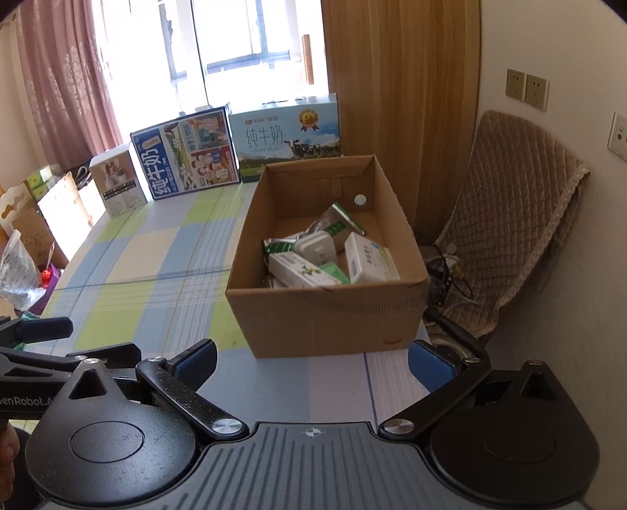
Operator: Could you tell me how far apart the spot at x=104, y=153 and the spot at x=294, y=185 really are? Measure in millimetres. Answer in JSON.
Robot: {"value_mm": 614}
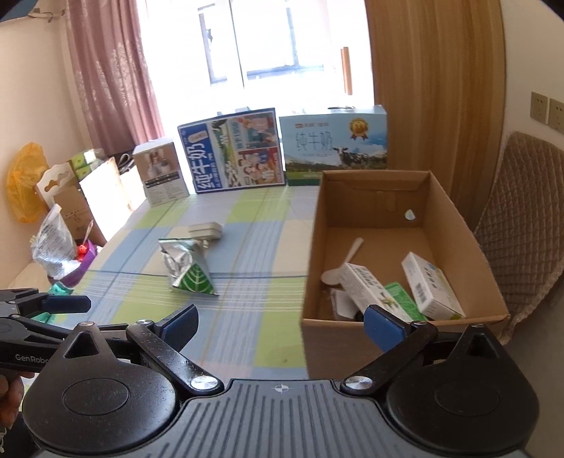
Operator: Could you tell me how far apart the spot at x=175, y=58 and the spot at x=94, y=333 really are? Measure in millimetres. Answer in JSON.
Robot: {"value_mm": 1980}
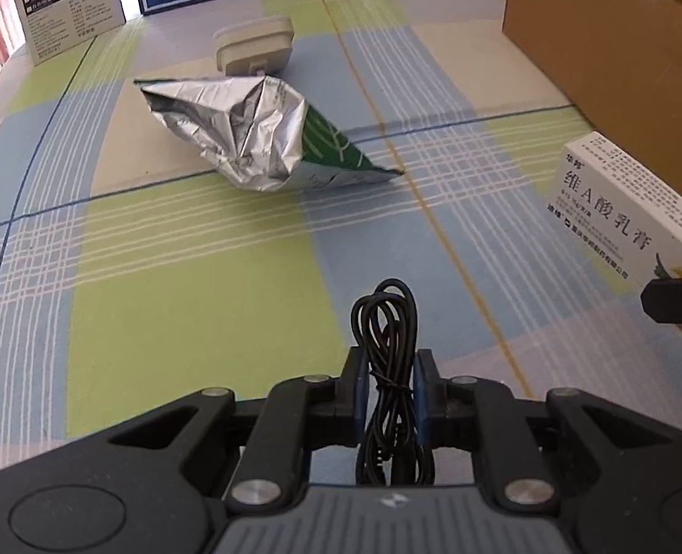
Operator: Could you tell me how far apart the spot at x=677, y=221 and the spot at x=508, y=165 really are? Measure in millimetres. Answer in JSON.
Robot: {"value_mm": 155}
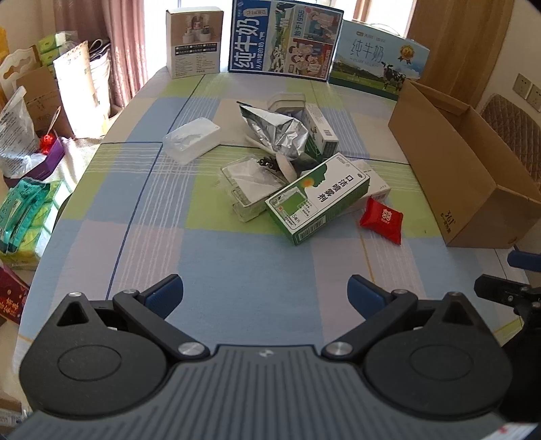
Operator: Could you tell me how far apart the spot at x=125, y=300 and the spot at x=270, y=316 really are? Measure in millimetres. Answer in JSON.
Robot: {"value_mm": 172}
